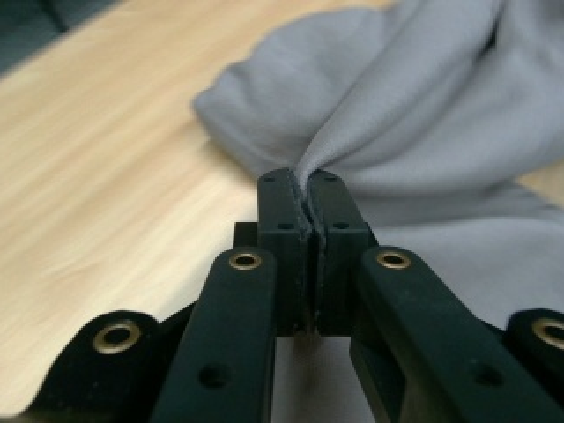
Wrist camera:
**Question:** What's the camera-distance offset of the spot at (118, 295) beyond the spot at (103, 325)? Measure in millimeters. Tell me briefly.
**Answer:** Roughly 137 mm farther from the camera.

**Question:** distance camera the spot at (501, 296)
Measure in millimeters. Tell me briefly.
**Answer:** 182 mm or so.

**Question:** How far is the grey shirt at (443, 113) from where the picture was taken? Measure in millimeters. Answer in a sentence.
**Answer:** That's 190 mm.

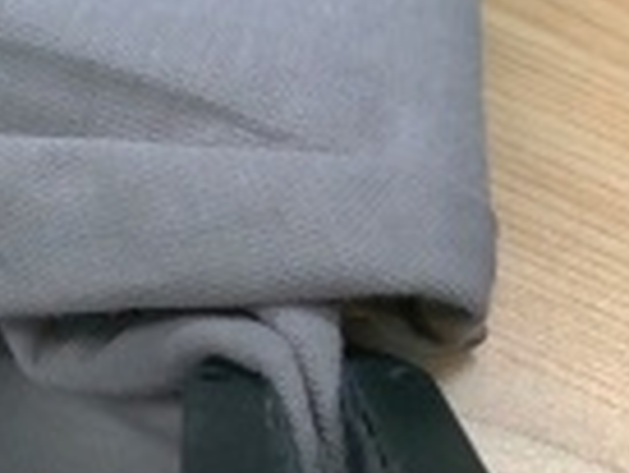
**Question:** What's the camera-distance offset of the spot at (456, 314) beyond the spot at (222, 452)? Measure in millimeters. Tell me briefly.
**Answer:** Roughly 33 mm farther from the camera.

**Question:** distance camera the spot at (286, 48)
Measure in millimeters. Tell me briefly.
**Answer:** 115 mm or so.

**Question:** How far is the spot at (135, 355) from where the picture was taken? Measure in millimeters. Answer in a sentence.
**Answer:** That's 110 mm.

